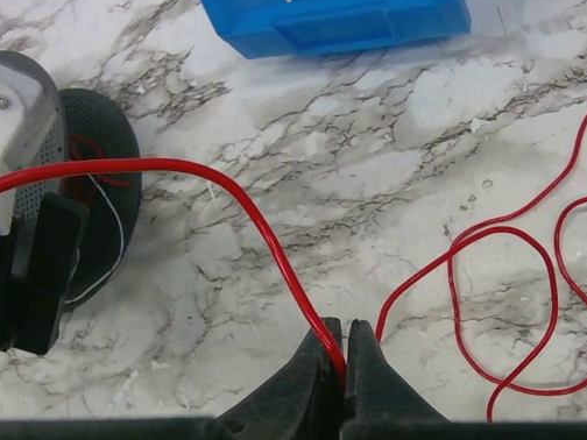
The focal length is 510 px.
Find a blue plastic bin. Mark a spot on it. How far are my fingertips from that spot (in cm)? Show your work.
Where the fingertips would meet: at (347, 331), depth ≈ 14.9 cm
Blue plastic bin: at (339, 19), depth ≈ 28.6 cm
Ahead = object depth − fingertip depth = 28.6 − 14.9 = 13.7 cm
Right of the fingertips ≈ -0.9 cm
Down from the fingertips ≈ -16.0 cm
Distance = √(ahead² + right² + down²) = √(13.7² + (-0.9)² + (-16.0)²) = 21.1 cm
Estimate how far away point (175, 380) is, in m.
0.360
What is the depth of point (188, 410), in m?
0.352
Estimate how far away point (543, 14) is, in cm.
29.2
